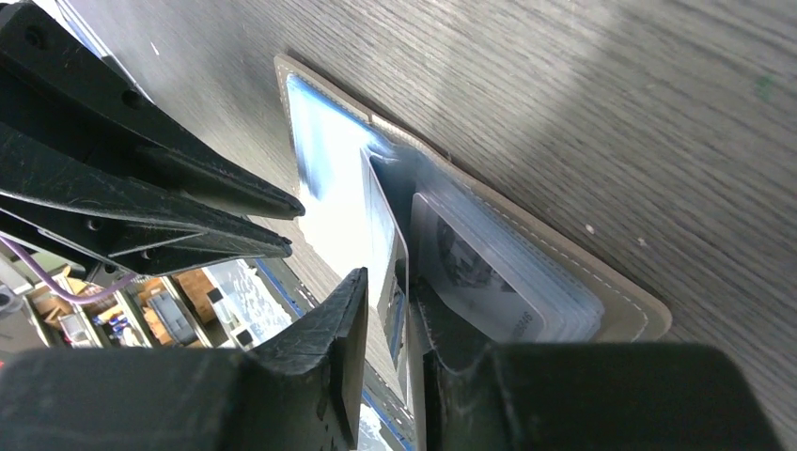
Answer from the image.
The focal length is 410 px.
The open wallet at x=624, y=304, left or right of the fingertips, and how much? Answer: 0.057m to the right, approximately.
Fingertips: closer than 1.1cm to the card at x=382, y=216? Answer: no
